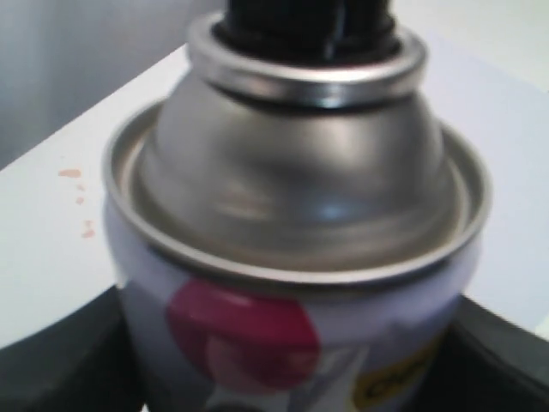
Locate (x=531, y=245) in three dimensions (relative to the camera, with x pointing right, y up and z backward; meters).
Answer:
(0.163, -0.037, -0.269)

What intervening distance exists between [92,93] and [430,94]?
400mm

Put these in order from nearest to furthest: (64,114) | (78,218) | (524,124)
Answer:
(524,124) < (78,218) < (64,114)

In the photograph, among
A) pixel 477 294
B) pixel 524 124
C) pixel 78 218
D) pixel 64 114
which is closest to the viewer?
pixel 477 294

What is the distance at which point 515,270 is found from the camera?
26.3cm

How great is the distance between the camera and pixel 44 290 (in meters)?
0.326

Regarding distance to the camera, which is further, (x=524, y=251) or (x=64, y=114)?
(x=64, y=114)

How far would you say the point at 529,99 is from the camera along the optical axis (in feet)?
1.063

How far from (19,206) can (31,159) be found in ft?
0.169

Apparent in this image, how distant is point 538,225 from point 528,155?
0.178 feet

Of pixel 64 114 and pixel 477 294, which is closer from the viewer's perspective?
pixel 477 294

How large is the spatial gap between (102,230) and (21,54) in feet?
0.798

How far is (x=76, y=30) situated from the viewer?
476mm

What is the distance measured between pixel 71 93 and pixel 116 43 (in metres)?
0.080

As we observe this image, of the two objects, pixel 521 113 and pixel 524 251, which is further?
pixel 521 113

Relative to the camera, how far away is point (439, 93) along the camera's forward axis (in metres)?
0.345

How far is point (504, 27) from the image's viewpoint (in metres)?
0.367

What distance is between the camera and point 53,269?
0.334 meters

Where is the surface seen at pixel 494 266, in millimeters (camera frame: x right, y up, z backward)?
(139, -50, -267)

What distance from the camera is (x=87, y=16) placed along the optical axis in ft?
1.558

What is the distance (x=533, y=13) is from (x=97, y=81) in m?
0.469

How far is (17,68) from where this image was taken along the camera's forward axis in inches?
18.01

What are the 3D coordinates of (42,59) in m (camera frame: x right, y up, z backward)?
(-0.254, 0.140, -0.470)
